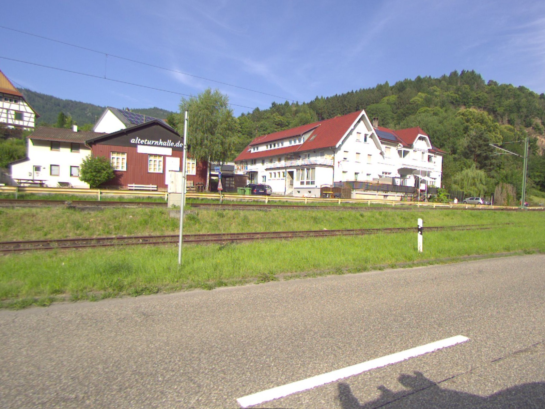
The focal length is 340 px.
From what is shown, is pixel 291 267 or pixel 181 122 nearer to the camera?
pixel 181 122

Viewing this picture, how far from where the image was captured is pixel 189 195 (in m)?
23.4

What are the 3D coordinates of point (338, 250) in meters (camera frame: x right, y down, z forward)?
(1.94, 1.29, 9.97)

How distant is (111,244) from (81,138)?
34675mm

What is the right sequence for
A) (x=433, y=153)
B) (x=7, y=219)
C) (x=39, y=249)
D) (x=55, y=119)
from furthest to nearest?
1. (x=55, y=119)
2. (x=433, y=153)
3. (x=7, y=219)
4. (x=39, y=249)

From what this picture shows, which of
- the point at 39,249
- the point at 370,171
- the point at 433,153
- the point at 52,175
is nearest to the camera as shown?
the point at 39,249

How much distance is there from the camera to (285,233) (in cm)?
1286

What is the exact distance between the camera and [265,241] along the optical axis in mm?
11118

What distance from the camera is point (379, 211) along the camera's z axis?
74.4 ft

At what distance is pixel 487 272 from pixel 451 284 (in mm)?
1885

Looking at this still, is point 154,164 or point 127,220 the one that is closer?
point 127,220

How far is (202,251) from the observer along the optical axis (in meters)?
9.08

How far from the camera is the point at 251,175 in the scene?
61839mm

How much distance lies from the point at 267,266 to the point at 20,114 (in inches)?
2645

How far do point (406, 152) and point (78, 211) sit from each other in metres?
48.8

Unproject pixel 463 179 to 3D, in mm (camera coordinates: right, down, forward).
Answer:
(43932, -5520, 78436)

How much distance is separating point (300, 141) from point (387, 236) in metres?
38.4

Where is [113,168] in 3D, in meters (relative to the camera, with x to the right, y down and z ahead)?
(-17.32, -3.72, 36.12)

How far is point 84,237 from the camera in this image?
1062 cm

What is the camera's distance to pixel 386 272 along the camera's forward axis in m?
7.69

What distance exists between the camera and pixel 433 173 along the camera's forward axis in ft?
191

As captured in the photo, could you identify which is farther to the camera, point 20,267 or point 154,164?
point 154,164

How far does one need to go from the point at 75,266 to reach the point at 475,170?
89.2 meters
